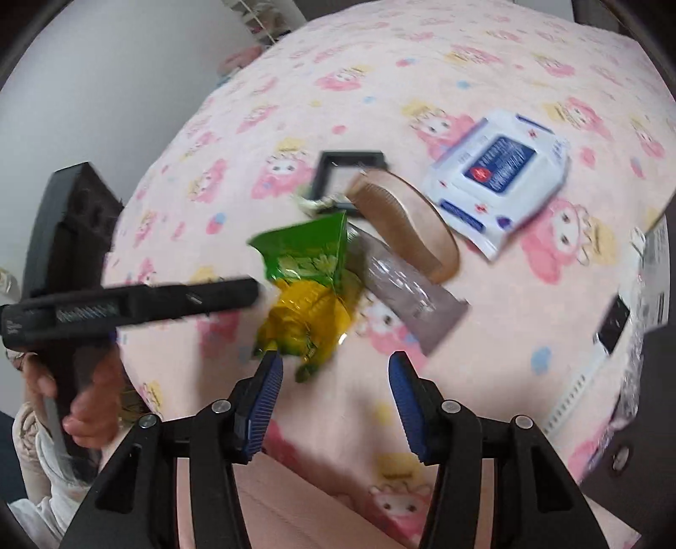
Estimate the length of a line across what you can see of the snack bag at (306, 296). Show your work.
Physical span ≈ 12.1 cm
Endpoints: (303, 224), (310, 377)
Apparent span = √((310 - 303)² + (377 - 224)²) = 153 px
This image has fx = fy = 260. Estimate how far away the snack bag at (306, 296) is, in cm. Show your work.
Depth = focal length · physical span / apparent span = 260 · 12.1 / 153 = 20.6 cm
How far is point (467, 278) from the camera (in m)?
0.18
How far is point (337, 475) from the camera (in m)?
0.17
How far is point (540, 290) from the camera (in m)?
0.14
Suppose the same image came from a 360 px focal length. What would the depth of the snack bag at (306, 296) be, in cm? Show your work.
Depth = focal length · physical span / apparent span = 360 · 12.1 / 153 = 28.5 cm
